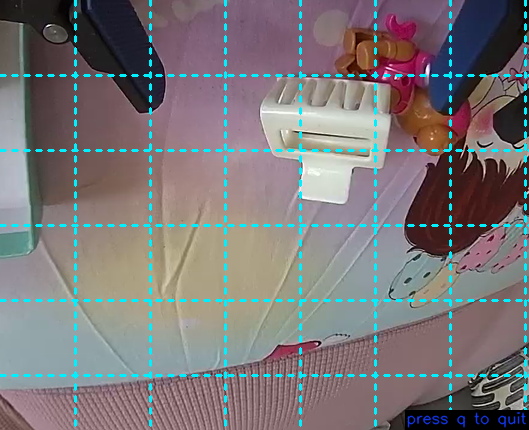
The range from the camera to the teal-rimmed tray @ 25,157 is 10.5cm.
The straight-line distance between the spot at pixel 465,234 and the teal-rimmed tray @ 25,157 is 31.0cm.
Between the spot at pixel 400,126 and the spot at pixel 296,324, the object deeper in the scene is the spot at pixel 296,324.
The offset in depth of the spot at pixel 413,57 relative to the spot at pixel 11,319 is -3.3cm.
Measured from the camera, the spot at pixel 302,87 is 14.4cm away.
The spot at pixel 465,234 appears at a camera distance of 28.0cm.
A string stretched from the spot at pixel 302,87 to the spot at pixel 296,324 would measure 19.1cm.
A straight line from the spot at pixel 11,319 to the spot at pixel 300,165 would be 19.3cm long.
